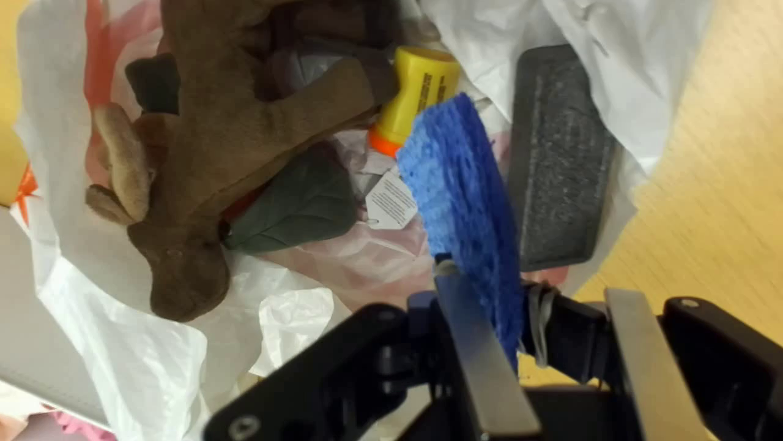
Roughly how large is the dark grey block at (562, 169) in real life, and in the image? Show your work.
Actual size ≈ 12.5 cm
Edges: (554, 266), (572, 49)
Apparent size = sqrt((572 - 554)^2 + (266 - 49)^2) = 218 px
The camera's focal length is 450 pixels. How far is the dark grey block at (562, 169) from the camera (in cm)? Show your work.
Distance = focal length * actual size / apparent size = 450 * 12.5 / 218 = 25.8 cm
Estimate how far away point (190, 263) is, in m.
0.242
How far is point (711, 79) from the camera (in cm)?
23.9
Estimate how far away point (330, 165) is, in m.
0.279
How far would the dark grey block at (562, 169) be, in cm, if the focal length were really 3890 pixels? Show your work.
Distance = focal length * actual size / apparent size = 3890 * 12.5 / 218 = 223.1 cm
